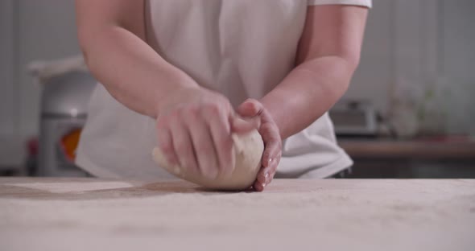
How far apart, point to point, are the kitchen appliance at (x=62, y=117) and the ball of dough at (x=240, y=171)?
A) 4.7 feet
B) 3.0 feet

A

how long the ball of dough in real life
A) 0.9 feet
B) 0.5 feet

B

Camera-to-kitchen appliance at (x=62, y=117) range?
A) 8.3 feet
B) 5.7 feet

A

